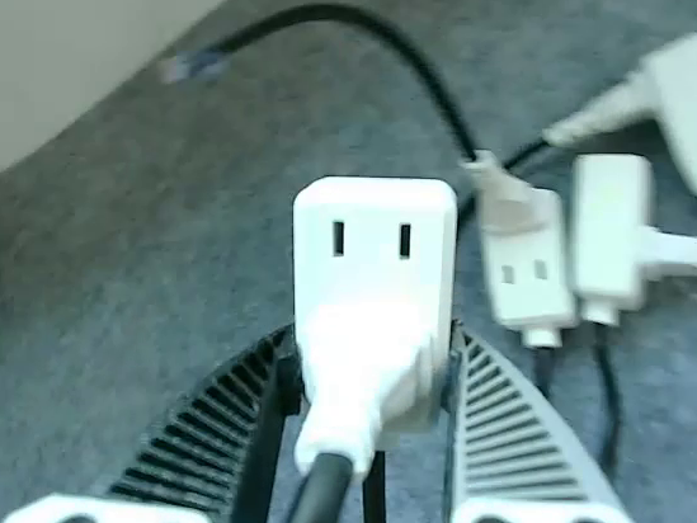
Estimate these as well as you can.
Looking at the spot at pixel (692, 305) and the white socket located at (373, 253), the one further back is the spot at pixel (692, 305).
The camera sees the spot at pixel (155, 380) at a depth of 32.9 cm.
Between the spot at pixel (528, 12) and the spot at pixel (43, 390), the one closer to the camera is the spot at pixel (528, 12).
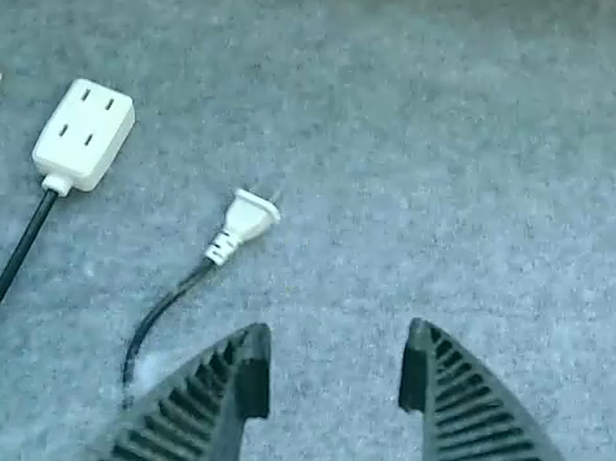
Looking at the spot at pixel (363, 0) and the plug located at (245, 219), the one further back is the spot at pixel (363, 0).
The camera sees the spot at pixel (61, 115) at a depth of 27.6 cm.
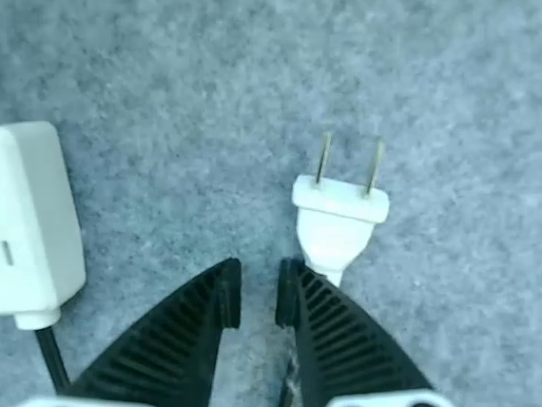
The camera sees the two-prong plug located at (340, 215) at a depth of 10.8 cm.
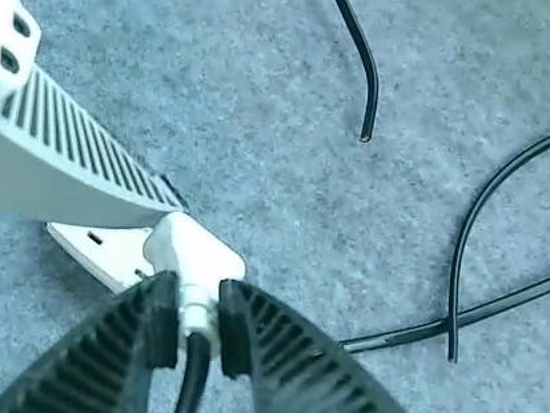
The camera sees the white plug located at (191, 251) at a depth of 13.3 cm.
